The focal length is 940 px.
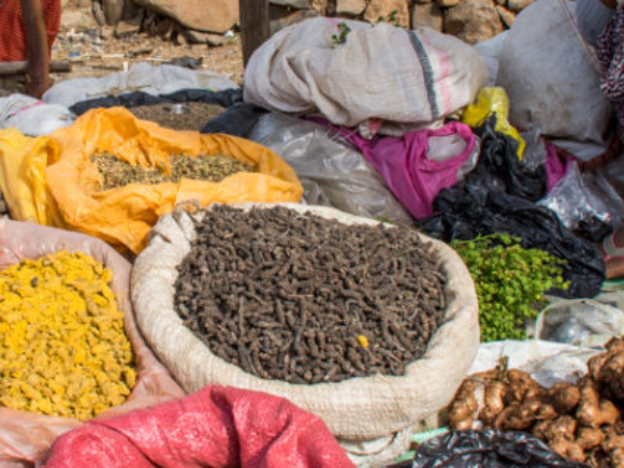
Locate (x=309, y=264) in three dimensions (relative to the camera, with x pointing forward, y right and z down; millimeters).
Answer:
(2460, -11, 78)

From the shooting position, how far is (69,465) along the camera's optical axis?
1.79 m

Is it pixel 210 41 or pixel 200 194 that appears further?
pixel 210 41

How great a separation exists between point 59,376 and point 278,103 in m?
1.35

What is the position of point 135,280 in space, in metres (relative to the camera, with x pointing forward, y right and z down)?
(2.41, -0.46, 0.12)

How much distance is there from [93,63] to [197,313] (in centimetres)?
392

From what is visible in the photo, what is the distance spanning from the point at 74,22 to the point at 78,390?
4.83 meters

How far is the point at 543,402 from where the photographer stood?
2281mm

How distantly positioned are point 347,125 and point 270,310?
3.16 ft

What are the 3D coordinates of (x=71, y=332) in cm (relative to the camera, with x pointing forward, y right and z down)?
(228, -59, 24)

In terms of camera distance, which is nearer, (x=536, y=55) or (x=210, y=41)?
(x=536, y=55)

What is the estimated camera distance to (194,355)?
2170mm

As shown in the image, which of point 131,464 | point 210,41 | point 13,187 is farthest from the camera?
point 210,41

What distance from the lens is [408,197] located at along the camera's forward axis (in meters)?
2.98

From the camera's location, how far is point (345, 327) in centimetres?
228

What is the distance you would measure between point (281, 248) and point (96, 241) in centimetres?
53

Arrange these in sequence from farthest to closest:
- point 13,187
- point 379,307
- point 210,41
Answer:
point 210,41, point 13,187, point 379,307

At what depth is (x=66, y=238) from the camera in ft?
8.51

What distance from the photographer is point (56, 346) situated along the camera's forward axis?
7.26 ft

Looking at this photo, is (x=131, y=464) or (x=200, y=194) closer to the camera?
(x=131, y=464)

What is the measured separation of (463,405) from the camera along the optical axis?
2.28 meters

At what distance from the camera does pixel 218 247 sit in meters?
2.51

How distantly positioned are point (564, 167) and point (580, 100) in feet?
0.73
